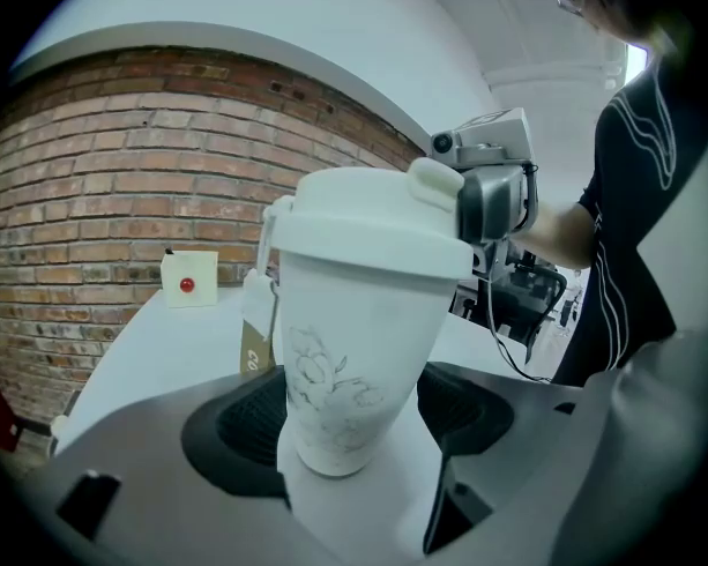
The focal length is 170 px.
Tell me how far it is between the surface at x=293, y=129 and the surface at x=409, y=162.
546mm

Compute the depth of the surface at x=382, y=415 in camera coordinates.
64mm

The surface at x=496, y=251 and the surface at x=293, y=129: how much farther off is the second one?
280mm

